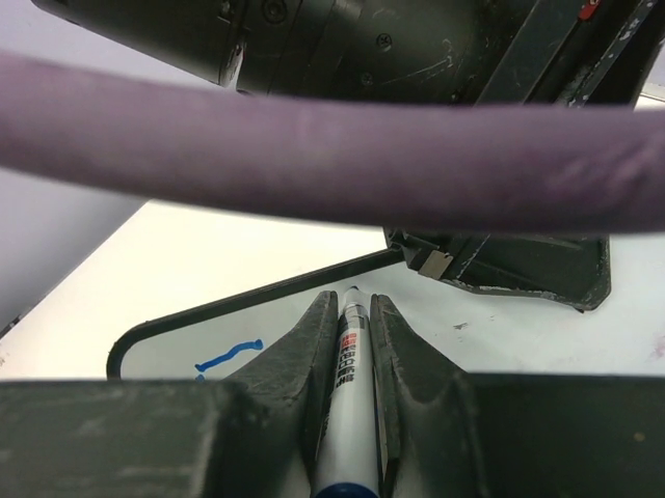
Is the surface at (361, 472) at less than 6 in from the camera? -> yes
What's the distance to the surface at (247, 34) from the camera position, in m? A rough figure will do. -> 0.11 m.
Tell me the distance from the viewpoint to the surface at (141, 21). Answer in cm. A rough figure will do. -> The camera is 11 cm from the surface at (141, 21).
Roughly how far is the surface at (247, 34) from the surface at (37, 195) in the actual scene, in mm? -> My estimate is 573 mm.
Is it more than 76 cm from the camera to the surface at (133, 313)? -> no
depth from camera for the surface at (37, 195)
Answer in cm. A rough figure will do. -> Maybe 57 cm.
